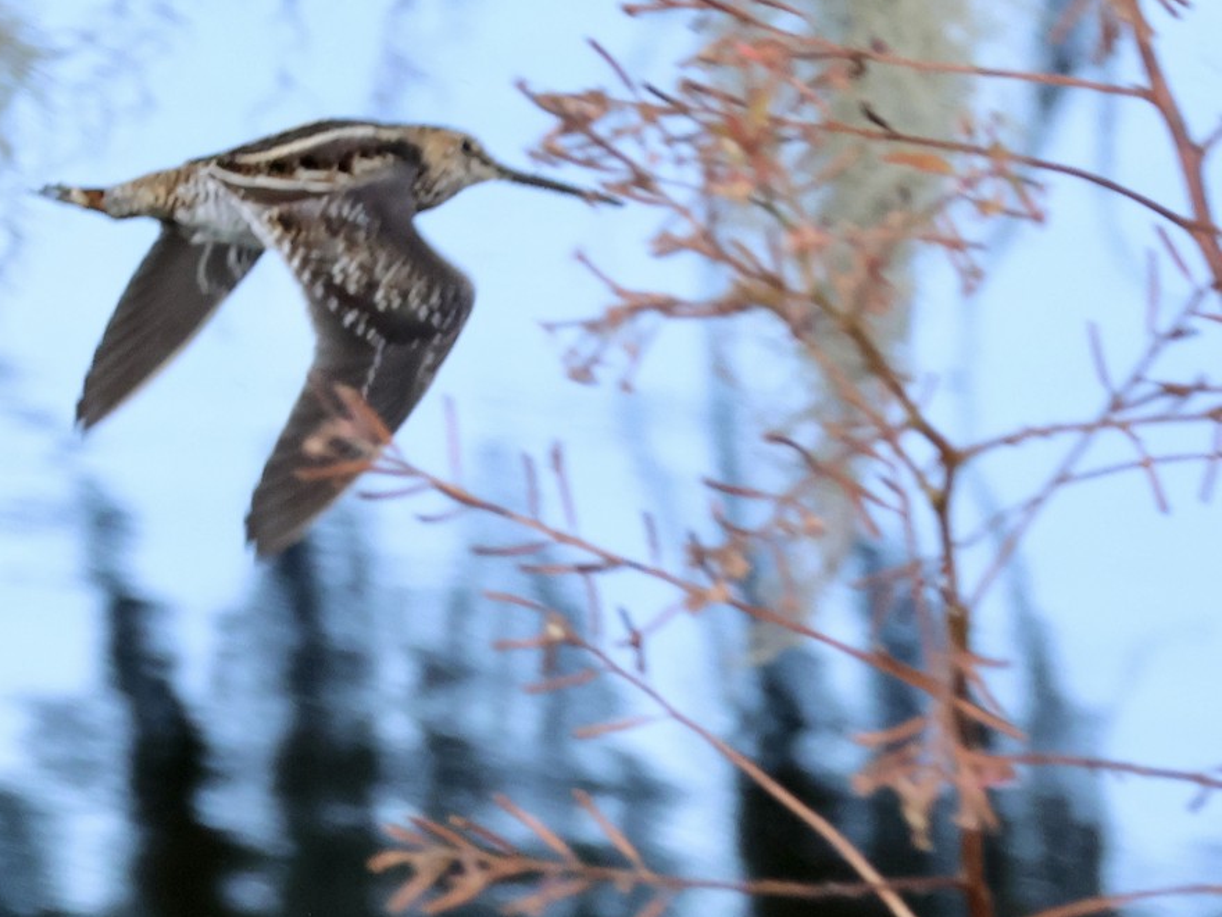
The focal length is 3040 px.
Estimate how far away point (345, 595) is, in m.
1.831
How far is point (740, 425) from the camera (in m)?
1.794
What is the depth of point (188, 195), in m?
1.501
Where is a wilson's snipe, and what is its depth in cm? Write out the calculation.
Location: (333, 266)
Endpoints: (84, 425), (470, 136)
Size in the image = √((470 − 84)² + (425 − 136)²) = 482 px
Real size ≈ 22.5 cm
Distance from the camera = focal length × real size / size in the image = 3040 × 22.5 / 482 = 141.9 cm
